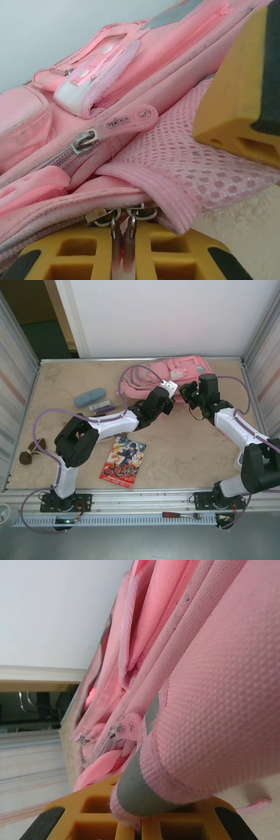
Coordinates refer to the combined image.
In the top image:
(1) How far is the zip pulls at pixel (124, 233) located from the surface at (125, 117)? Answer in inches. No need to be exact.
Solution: 2 in.
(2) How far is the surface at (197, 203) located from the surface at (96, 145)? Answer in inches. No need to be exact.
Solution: 2 in.
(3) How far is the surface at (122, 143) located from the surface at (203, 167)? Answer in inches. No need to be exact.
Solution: 2 in.
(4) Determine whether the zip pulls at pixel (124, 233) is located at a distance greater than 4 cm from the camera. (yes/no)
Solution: Yes.
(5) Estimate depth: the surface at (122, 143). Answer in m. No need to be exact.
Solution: 0.11 m.
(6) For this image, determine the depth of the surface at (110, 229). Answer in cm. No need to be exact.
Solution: 8 cm.
